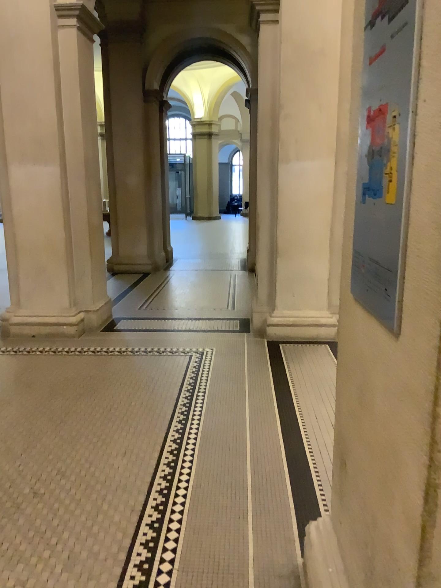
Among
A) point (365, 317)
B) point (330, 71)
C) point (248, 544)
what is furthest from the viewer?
point (330, 71)

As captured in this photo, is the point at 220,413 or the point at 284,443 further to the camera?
the point at 220,413

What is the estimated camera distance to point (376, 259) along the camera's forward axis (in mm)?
1200

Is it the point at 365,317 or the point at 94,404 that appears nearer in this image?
the point at 365,317

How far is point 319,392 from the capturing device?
3.60 meters

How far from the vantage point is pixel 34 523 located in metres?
2.20

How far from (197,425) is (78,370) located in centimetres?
142

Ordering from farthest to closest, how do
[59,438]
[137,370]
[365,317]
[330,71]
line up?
[330,71], [137,370], [59,438], [365,317]

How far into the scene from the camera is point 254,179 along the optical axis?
495cm

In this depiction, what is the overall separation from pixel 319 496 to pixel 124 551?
0.98 meters

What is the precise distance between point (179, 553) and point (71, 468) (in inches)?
34.3

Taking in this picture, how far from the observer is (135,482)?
98.7 inches

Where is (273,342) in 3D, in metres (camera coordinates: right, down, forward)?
(0.53, 0.54, 4.81)

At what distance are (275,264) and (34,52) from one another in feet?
9.99

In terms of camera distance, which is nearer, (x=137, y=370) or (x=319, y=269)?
(x=137, y=370)

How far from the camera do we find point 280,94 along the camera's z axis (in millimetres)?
4633

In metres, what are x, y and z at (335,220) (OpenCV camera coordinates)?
(1.16, -0.67, 4.91)

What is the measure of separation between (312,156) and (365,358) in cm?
367

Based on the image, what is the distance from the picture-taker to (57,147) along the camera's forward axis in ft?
15.6

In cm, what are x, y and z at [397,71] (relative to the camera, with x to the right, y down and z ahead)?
(38, -46, 105)

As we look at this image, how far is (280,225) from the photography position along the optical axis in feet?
15.6

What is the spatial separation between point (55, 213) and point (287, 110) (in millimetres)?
2470

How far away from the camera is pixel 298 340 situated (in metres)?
4.84
